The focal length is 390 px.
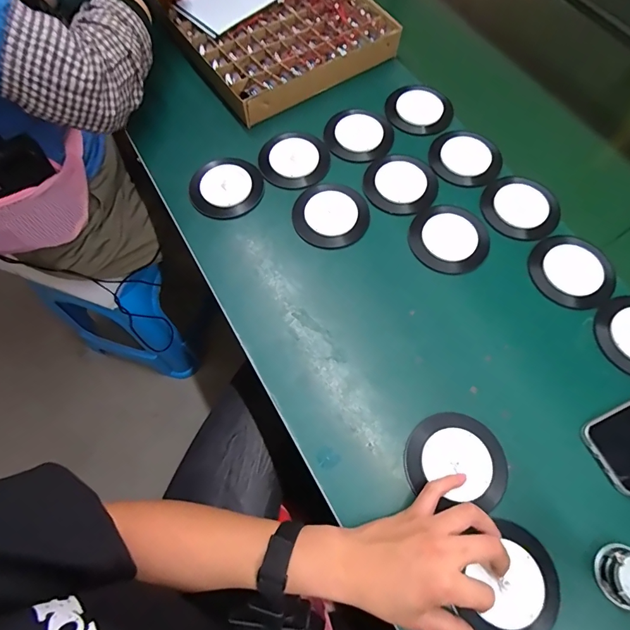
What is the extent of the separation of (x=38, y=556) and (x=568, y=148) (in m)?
0.78

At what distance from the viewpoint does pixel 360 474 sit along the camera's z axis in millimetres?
404

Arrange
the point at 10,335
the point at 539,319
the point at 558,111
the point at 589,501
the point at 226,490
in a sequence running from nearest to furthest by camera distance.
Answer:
the point at 589,501 < the point at 539,319 < the point at 226,490 < the point at 558,111 < the point at 10,335

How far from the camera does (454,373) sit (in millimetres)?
442

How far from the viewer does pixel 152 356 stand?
1066 mm

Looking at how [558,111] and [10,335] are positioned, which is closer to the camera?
[558,111]

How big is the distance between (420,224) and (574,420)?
0.934 feet

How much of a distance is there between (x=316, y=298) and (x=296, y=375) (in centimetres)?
9.9

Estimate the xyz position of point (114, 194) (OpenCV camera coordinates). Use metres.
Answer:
(-0.359, -0.215, 0.702)

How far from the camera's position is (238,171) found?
54.8cm

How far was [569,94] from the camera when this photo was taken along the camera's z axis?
85.9cm

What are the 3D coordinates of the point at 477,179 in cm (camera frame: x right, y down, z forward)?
(23.2, -19.3, 56.0)

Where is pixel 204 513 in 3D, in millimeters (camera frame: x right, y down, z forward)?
(-107, 192, 381)

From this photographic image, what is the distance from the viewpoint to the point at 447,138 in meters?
0.57

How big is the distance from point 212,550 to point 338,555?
11.7 centimetres

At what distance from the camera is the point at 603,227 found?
24.15 inches

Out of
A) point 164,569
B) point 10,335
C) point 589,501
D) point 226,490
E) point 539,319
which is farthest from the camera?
point 10,335

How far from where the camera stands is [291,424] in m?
0.42

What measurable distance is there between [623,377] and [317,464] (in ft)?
1.15

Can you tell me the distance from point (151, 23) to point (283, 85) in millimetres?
200

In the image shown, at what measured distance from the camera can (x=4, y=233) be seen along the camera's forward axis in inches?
23.80

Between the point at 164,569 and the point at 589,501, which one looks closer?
the point at 164,569
